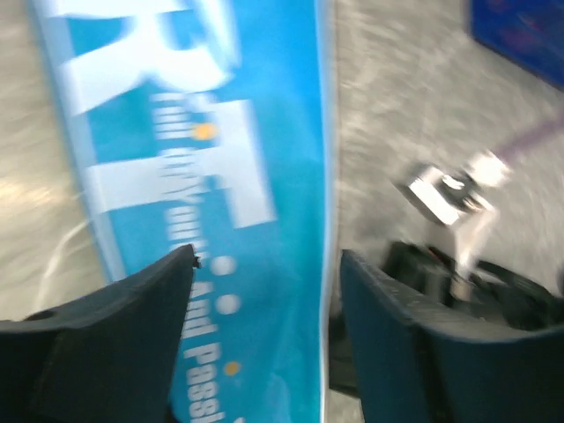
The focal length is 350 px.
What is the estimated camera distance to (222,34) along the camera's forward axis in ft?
0.746

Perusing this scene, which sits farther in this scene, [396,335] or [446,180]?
[446,180]

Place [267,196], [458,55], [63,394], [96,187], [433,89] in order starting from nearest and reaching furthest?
[63,394] → [96,187] → [267,196] → [433,89] → [458,55]

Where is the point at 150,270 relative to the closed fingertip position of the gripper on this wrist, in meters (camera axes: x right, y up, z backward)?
(-0.037, -0.001, 0.037)

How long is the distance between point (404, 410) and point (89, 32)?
0.242m

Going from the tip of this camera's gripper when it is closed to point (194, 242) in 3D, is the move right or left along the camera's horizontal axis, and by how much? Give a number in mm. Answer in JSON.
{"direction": "left", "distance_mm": 47}

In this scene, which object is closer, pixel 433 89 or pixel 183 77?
pixel 183 77

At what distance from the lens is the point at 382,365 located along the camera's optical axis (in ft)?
0.289

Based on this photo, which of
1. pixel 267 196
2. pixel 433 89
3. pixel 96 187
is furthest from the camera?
pixel 433 89

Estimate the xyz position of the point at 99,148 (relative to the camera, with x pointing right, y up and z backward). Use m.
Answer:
(-0.107, 0.038, -0.201)

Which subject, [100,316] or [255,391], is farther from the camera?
[255,391]

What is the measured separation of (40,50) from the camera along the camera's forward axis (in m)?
0.207

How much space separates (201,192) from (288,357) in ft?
0.395

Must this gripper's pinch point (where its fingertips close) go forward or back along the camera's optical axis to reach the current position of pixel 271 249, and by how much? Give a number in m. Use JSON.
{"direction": "forward", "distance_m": 0.076}

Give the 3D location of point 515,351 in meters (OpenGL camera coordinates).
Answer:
(0.030, -0.018, -0.043)

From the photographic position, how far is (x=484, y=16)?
0.436m

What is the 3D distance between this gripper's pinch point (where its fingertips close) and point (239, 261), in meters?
0.073

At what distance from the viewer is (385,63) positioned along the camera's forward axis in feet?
1.215

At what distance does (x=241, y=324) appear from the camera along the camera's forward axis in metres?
0.214

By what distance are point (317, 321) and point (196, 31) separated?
206 mm

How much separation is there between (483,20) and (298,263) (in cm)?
42.9

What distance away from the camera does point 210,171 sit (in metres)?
0.220

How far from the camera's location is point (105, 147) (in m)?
0.202

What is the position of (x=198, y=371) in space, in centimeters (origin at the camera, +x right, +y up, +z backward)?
(-4.8, -9.3, -20.1)

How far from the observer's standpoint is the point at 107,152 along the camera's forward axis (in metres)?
0.202

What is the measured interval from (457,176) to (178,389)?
0.689ft

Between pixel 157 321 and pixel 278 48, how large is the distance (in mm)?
204
